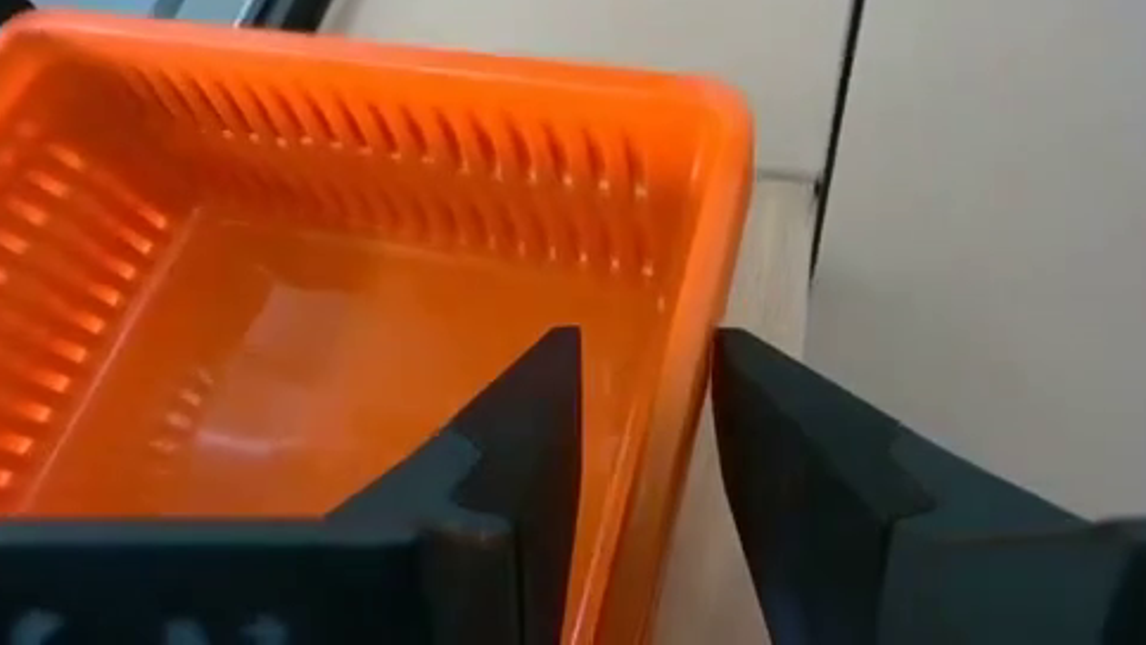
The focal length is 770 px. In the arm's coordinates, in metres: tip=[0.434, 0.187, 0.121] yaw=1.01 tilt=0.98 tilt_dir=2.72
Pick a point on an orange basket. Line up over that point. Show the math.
Orange basket: at (209, 245)
Spot straight below the gripper: (649, 359)
Error right in the picture: about -0.113 m
Error up in the picture: about 0.060 m
Picture right, in the arm's axes = (cos(yaw), sin(yaw)) = (cos(1.01), sin(1.01)) = (0.532, 0.847)
Picture up, in the arm's axes = (-sin(yaw), cos(yaw)) = (-0.847, 0.532)
Move = error right * picture right + error up * picture up = -0.113 * (0.532, 0.847) + 0.060 * (-0.847, 0.532) = (-0.111, -0.064) m
New position = tip + move = (0.434, 0.187) + (-0.111, -0.064) = (0.323, 0.123) m
Distance to move = sqrt((-0.111)^2 + (-0.064)^2) = 0.128 m
Lined up before the move (within 0.02 m)? 0.128 >= 0.02, so no
